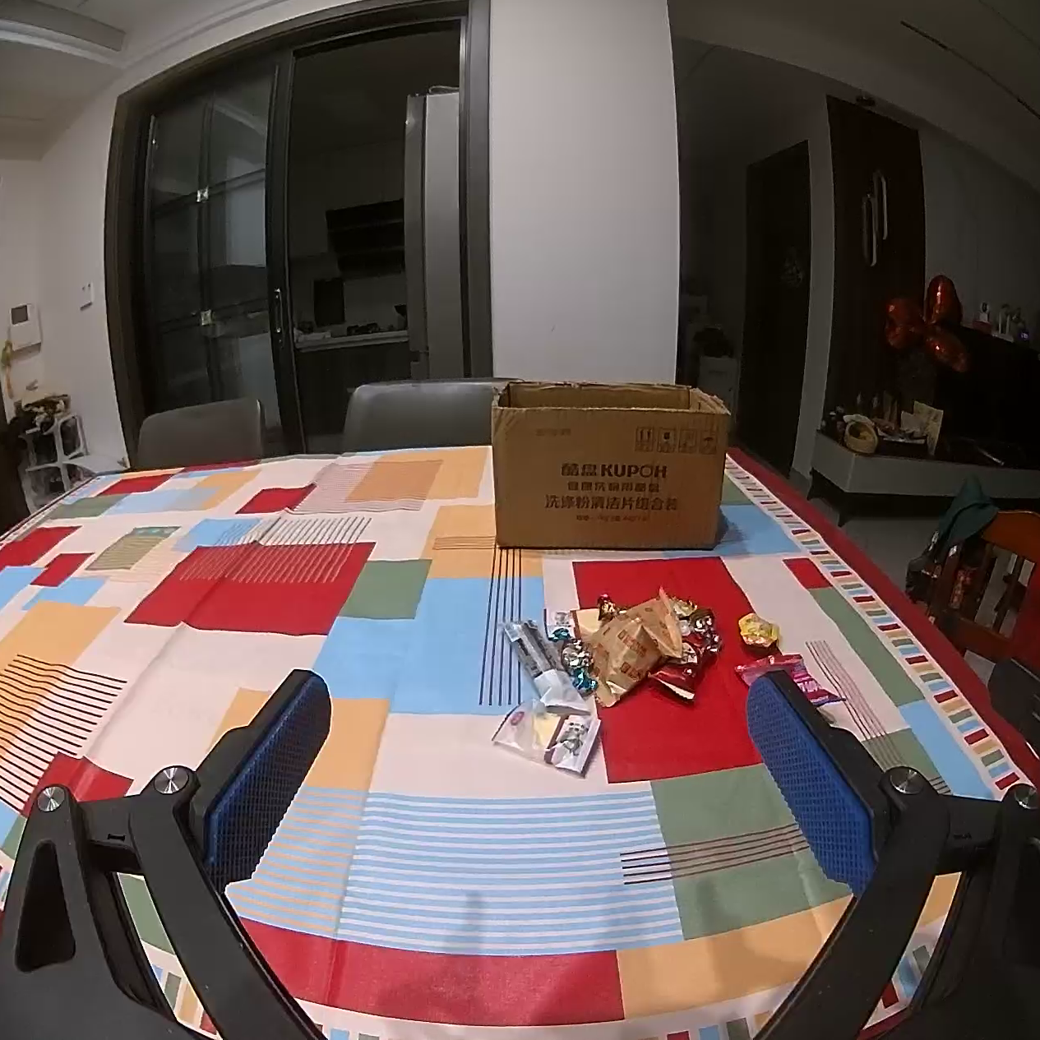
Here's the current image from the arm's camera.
| the open cardboard box_width | 23 centimetres |
| farther of the open cardboard box and the multicoloured patchwork cloth | the open cardboard box |
